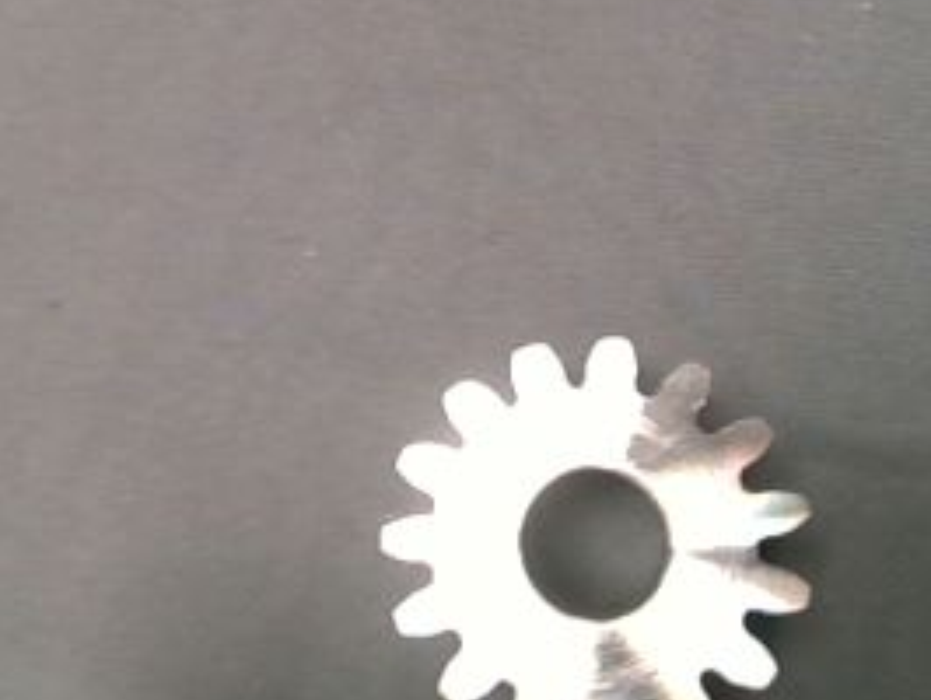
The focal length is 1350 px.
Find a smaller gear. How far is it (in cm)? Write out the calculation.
Location: (652, 652)
Edges: (383, 549), (754, 549)
Span in the image = 754 − 383 = 371 px
Real span ≈ 4.1 cm
Distance from the camera = focal length × real span ÷ span in the image = 1350 × 4.1 ÷ 371 = 14.9 cm
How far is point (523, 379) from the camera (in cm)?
15.7
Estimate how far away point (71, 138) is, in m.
0.18
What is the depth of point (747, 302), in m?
0.16
